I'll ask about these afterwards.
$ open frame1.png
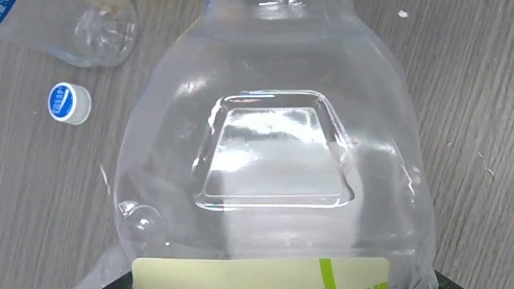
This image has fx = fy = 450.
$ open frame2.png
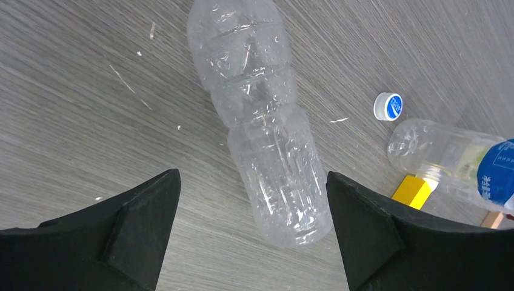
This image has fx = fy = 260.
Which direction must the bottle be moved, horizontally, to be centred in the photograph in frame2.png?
left

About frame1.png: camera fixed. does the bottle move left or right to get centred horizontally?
right

